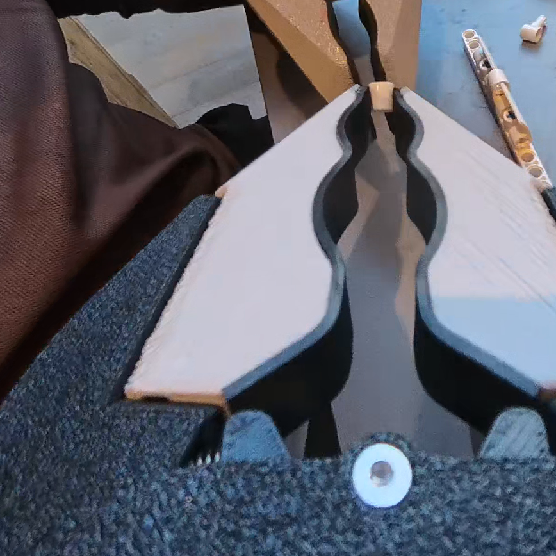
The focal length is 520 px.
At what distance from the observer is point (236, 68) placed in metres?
1.429

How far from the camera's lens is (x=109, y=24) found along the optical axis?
1.815 meters

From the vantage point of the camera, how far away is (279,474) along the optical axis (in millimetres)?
59

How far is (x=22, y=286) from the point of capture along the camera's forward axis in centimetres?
23.6

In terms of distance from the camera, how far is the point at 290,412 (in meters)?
0.078

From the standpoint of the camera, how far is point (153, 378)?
7.4 cm

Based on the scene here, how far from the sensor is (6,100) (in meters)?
0.263

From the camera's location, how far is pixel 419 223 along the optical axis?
0.110 metres

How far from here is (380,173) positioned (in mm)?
219
